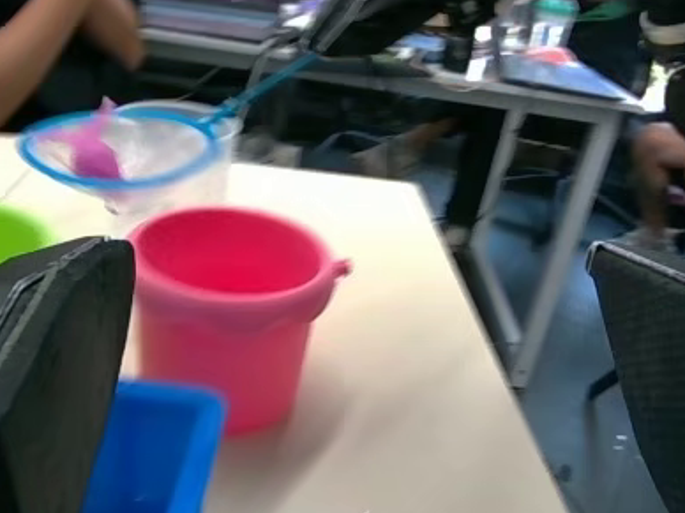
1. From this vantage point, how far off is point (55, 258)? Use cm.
8.1
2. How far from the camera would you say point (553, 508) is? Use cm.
37.6
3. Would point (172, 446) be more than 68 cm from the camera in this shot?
no
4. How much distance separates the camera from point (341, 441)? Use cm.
39.7
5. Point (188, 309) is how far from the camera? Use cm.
32.8
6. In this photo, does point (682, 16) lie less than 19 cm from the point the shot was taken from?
no
